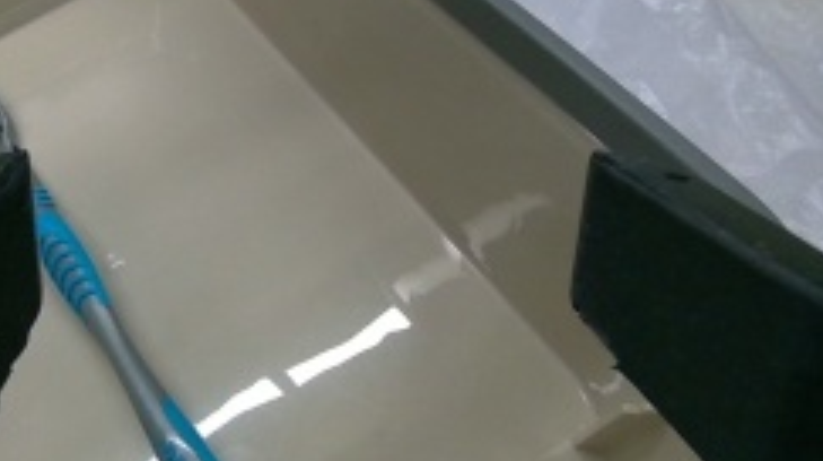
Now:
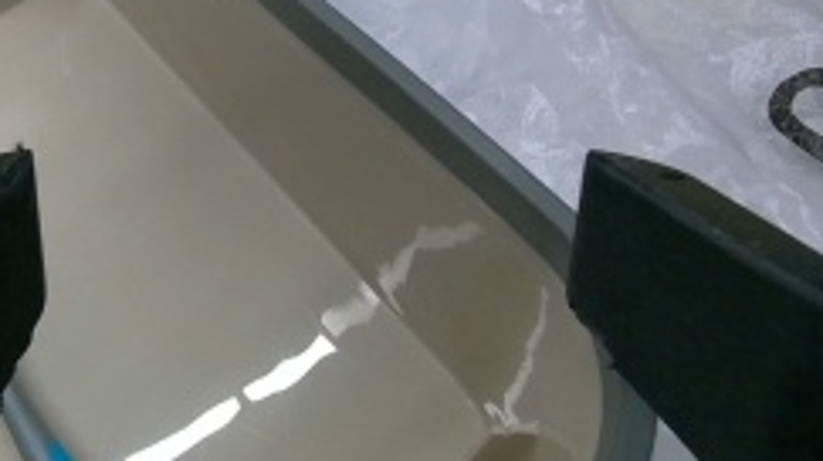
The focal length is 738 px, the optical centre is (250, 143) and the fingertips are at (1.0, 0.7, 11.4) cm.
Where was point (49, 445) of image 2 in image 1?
[157, 392]
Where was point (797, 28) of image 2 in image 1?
out of view
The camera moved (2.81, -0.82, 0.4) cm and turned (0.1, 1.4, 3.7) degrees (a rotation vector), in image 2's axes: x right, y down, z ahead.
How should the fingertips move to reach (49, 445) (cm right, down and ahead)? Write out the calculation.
Same point in image 1: (157, 392)
Lens distortion: small
Corrected for the turn = (157, 392) rotated by (-0.1, -1.4, -3.7) degrees = (155, 400)
Disparity in x = 155 - 49 = 106 px
Pixels from centre = 155 - 250 = -95 px
Depth = (focal length · move right - pixels from centre · move ahead) / disparity = (738 · 2.81 - (-95) · 0.4) / 106 = (2073.78 - (-38)) / 106 = 2111.78 / 106 = 19.9 cm
Right of the camera = (x - centre x) · depth / focal length = (49 - 250) · 19.9 / 738 = -5.4 cm
Down from the camera = (y - centre y) · depth / focal length = (445 - 143) · 19.9 / 738 = 8.1 cm
Offset = (right, down, depth) - fingertips = (-5.4, 8.1, 19.9) - (1.0, 0.7, 11.4) = (-6.4, 7.4, 8.5) cm
Between the fingers? no
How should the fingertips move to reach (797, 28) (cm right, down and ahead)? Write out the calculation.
Same point in image 1: out of view, so can't triangulate
Depth ≈ 23.3 cm
Right of the camera ≈ 17.5 cm
Down from the camera ≈ -3.7 cm
Offset = (right, down, depth) - fingertips = (17.5, -3.7, 23.3) - (1.0, 0.7, 11.4) = (16.5, -4.4, 11.9) cm
Between the fingers? no
